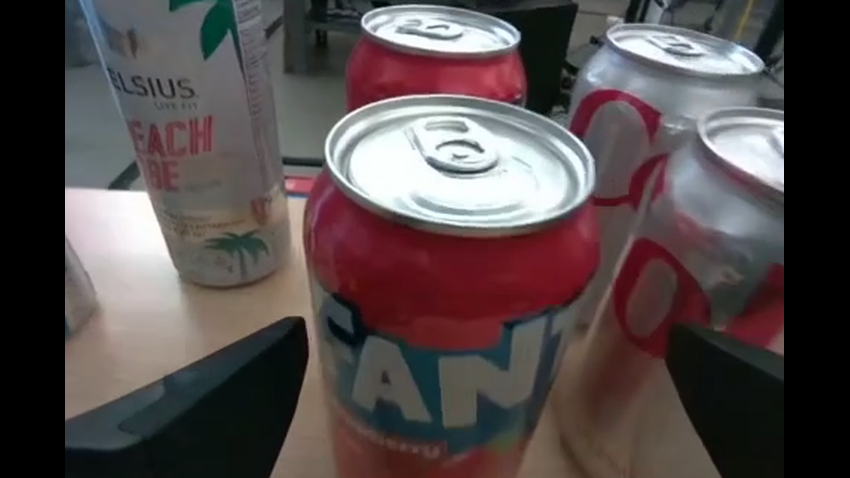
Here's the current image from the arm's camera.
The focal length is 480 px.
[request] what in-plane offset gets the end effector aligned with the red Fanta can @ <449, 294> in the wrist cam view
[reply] Left: 0.9 cm, then up: 2.0 cm.
